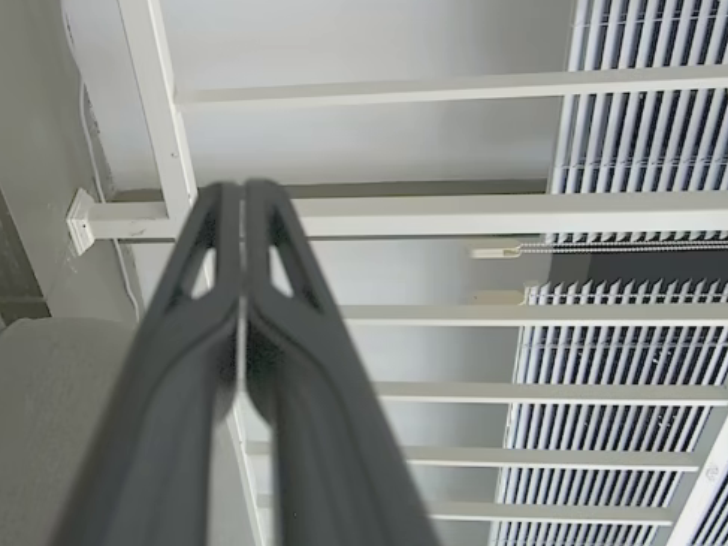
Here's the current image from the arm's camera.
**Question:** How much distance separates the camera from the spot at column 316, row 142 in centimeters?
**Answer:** 118.8cm.

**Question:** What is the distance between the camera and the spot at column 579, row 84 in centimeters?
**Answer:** 87.9cm.

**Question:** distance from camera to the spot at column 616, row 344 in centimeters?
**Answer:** 128.0cm.

